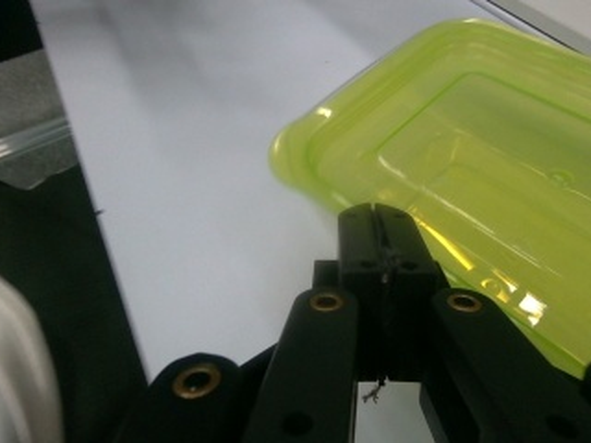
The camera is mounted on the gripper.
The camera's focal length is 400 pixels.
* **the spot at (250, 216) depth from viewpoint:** 18.0 cm.
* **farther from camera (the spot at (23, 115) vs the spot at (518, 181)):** The spot at (23, 115).
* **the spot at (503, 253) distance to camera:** 14.7 cm.
